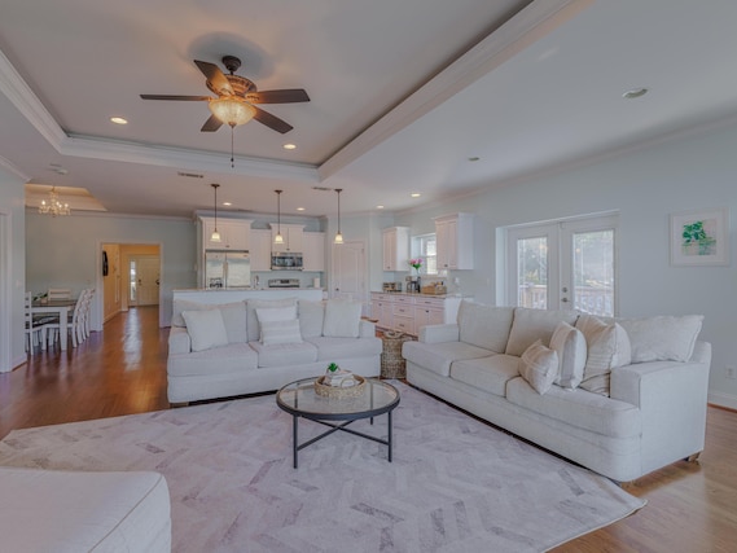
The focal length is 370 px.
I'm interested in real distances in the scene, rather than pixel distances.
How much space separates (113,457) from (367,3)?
11.3ft

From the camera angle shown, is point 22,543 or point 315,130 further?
point 315,130

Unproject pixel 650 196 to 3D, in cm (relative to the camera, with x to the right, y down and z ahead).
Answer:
(308, -88, 416)

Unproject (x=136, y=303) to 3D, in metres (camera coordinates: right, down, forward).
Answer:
(-8.88, 1.04, 13.61)

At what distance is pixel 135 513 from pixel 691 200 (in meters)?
5.07

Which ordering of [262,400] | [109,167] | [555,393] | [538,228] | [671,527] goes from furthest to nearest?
[538,228] > [109,167] > [262,400] > [555,393] > [671,527]

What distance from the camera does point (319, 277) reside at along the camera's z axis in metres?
9.19

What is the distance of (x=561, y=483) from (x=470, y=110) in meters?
2.86

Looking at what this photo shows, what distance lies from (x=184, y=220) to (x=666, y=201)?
921 cm

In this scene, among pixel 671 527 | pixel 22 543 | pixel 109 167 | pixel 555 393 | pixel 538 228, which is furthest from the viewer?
pixel 538 228

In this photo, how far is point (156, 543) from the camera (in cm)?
118

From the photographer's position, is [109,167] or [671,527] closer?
[671,527]

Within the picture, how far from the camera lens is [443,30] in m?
2.53

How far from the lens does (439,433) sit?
9.71 ft

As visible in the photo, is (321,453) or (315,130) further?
(315,130)

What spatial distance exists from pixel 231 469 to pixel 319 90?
3.08m

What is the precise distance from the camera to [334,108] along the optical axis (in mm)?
3592

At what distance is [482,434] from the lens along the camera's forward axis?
2.96m

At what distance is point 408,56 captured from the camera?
2.81 metres

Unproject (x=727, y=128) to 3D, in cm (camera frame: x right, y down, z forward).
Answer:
(339, -140, 364)

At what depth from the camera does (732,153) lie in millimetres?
3613

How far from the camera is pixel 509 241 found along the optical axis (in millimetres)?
5993

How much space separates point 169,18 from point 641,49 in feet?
9.98
